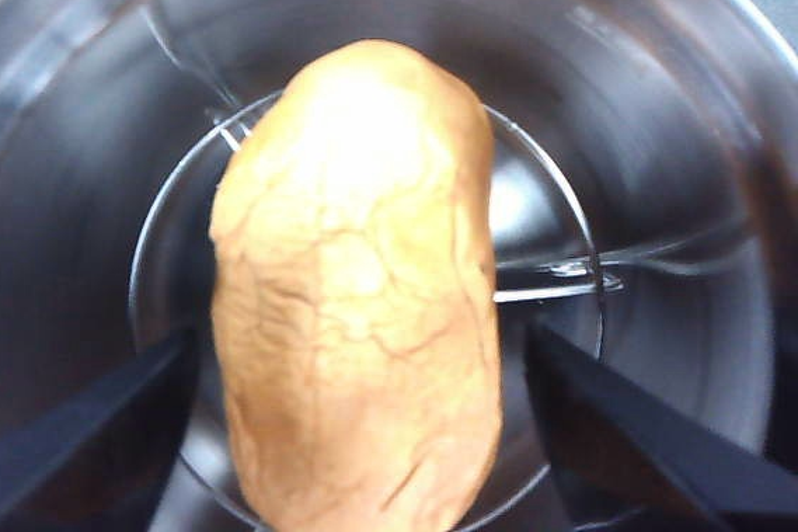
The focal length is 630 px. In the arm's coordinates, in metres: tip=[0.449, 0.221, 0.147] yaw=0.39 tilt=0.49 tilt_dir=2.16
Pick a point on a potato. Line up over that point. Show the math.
Potato: at (354, 310)
Where the gripper would land: (365, 344)
Error right in the picture ~ 0.001 m
Error up in the picture ~ 0.009 m
Picture right, in the arm's axes = (cos(yaw), sin(yaw)) = (cos(0.39), sin(0.39)) = (0.925, 0.380)
Picture up, in the arm's axes = (-sin(yaw), cos(yaw)) = (-0.380, 0.925)
Move = error right * picture right + error up * picture up = 0.001 * (0.925, 0.380) + 0.009 * (-0.380, 0.925) = (-0.002, 0.009) m
Goal = tip + move = (0.449, 0.221) + (-0.002, 0.009) = (0.447, 0.230) m
Distance to move = sqrt((-0.002)**2 + 0.009**2) = 0.009 m
Lined up already (within 0.02 m)? 0.009 < 0.02, so yes
